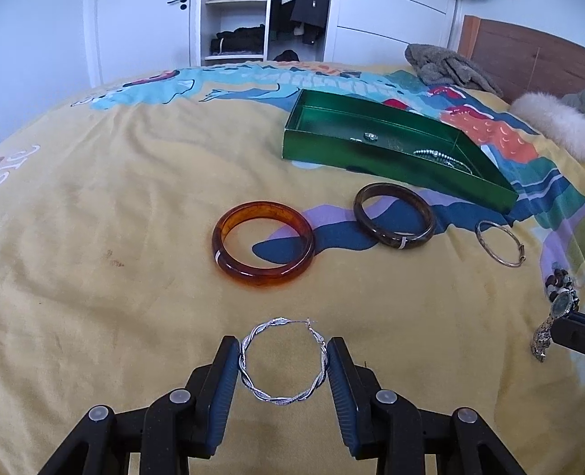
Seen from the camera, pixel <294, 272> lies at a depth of 18.4 cm.
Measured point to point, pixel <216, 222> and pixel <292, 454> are 17.2 cm apart.
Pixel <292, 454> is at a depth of 10.4 cm.
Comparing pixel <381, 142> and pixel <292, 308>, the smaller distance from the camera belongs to pixel <292, 308>.
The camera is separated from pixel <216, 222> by 21.6 cm.
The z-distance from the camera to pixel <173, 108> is 41.0 cm.
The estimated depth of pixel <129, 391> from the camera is 11.2 cm.
